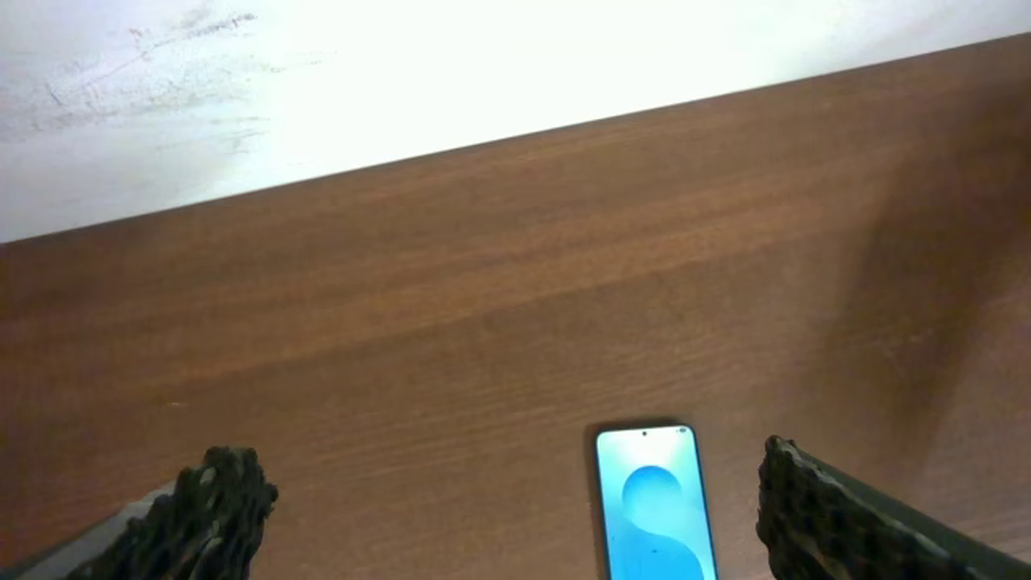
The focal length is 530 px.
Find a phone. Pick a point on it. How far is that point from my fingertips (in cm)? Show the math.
Where the fingertips would meet: at (511, 475), depth ≈ 9.5 cm
Phone: at (650, 464), depth ≈ 38.0 cm
Ahead = object depth - fingertip depth = 38.0 - 9.5 = 28.5 cm
Right of the fingertips ≈ 9.8 cm
Down from the fingertips ≈ 9.3 cm
Straight-line distance = √(ahead² + right² + down²) = √(28.5² + 9.8² + 9.3²) = 31.5 cm
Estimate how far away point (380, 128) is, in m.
0.405
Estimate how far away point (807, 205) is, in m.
0.451
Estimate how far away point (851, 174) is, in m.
0.462
